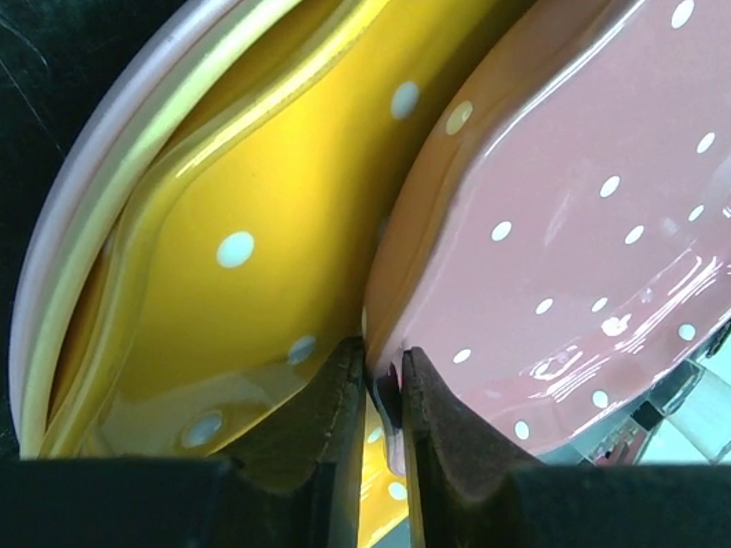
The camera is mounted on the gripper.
> Which half of the frame is the worse place to drop a tool that must not touch the part of the pink plate at x=622, y=182, right or left?
Right
> Would the pink plate at x=622, y=182 mostly fit inside a crop of the image's right half?
Yes
